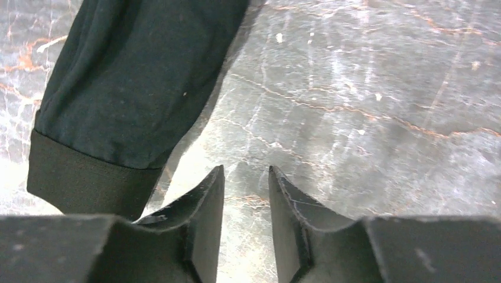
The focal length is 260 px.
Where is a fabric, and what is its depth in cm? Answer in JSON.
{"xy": [131, 85], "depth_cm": 14.3}
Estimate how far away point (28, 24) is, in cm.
18.0
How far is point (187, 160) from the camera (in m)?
0.176
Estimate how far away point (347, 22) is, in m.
0.157
